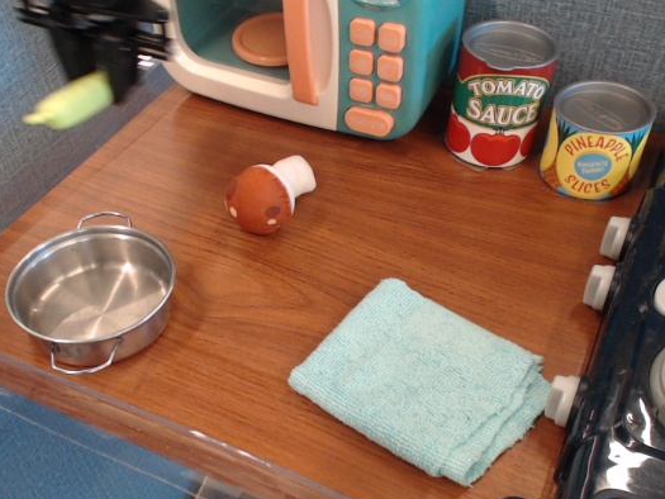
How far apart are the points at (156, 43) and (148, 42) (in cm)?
0.5
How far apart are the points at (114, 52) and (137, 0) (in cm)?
3.3
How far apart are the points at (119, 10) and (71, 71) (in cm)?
6.2
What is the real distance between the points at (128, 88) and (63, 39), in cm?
4.6
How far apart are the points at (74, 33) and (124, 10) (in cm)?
4.7
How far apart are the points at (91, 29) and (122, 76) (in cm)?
3.2
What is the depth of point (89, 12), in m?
0.444
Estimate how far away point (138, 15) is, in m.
0.441
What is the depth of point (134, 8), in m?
0.445
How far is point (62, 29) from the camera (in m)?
0.459
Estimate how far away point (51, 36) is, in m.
0.466
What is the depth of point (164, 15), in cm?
44.3
